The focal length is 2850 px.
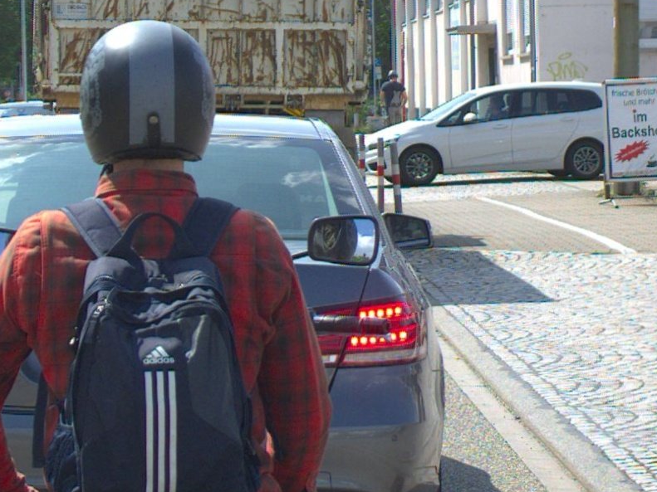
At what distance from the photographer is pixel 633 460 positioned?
38.6 ft

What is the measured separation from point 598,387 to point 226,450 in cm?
1014

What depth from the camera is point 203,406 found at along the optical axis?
15.0ft

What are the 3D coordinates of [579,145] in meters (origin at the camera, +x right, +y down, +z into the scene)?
(4.08, -1.64, 46.49)

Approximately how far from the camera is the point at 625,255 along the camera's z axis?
2491cm

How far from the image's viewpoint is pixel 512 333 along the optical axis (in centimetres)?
1784

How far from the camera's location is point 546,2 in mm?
52657

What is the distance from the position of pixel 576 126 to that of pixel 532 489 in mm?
35484

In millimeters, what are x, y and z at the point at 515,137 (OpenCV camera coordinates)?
(3032, -1764, 46319)

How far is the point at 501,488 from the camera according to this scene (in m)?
11.4

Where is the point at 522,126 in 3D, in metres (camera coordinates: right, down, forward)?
(3.15, -1.94, 46.38)

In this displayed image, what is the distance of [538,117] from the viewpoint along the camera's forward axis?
46453mm

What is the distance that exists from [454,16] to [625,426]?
2349 inches

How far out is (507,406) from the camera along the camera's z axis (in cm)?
1428

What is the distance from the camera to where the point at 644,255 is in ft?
80.3

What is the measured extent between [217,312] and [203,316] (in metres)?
0.07

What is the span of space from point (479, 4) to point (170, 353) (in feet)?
209

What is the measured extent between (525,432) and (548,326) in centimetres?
539
